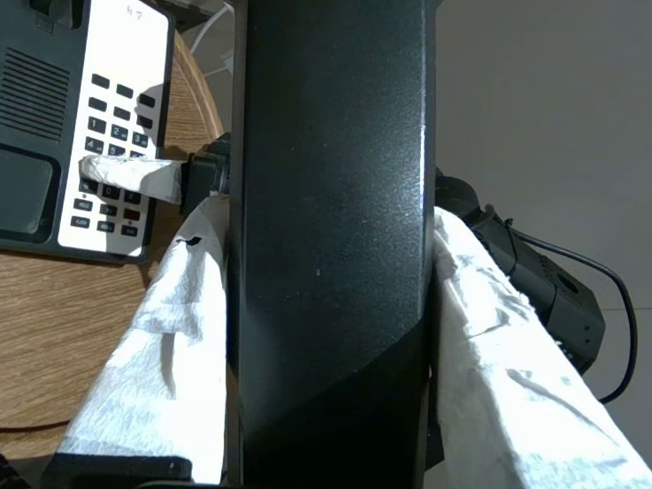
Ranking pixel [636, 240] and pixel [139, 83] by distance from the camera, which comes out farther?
Pixel [636, 240]
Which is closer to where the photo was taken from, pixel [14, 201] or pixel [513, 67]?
Pixel [14, 201]
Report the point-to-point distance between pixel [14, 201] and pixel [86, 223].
Approximately 0.05 m
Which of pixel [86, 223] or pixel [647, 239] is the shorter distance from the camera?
Pixel [86, 223]
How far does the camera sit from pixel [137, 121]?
Approximately 0.45 m
